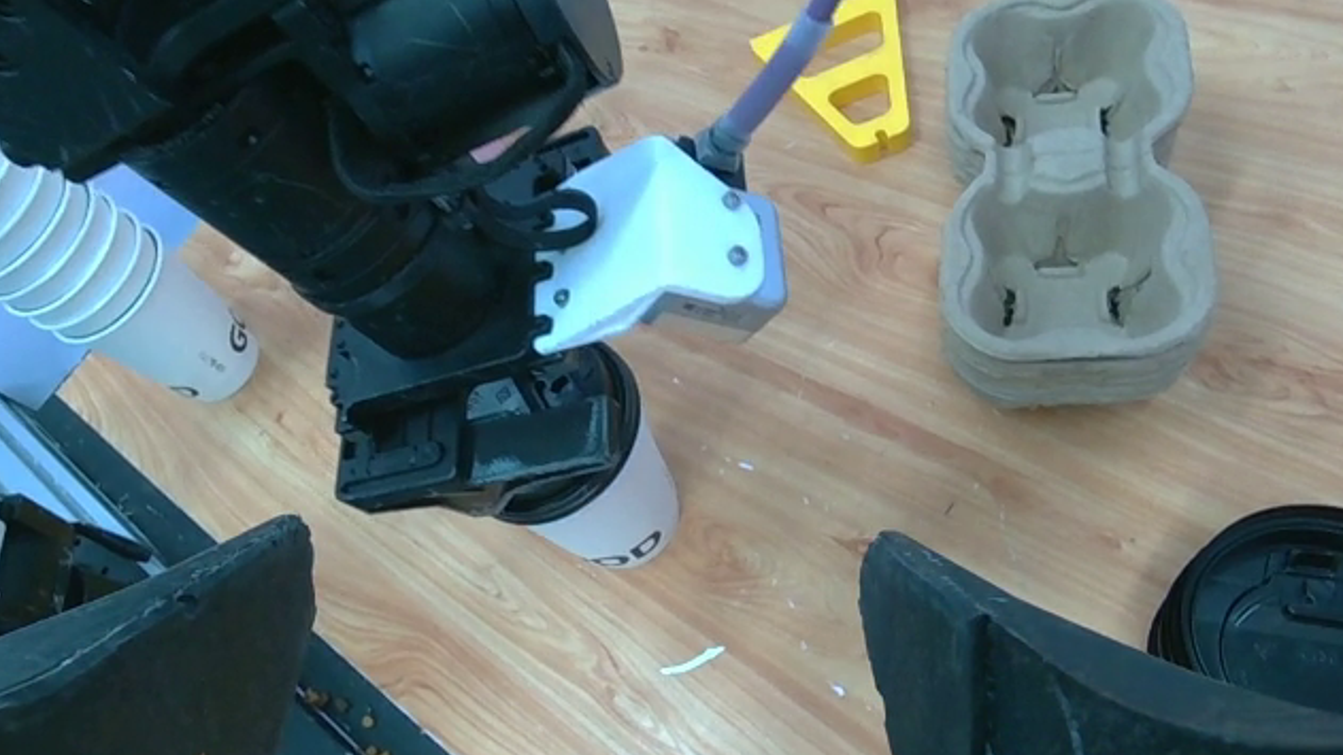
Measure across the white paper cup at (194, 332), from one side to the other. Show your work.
True size: about 6.9 cm
Opposite edges: (156, 380), (222, 300)
Size in pixels = sqrt((222 - 156)^2 + (380 - 300)^2) = 104 px
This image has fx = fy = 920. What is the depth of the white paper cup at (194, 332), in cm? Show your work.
Distance from the camera = focal length * true size / size in pixels = 920 * 6.9 / 104 = 61.0 cm
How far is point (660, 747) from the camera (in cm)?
44.0
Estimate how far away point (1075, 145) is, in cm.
41.1
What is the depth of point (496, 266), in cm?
28.0
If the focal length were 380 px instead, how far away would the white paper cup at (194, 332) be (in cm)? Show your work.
Distance from the camera = focal length * true size / size in pixels = 380 * 6.9 / 104 = 25.2 cm
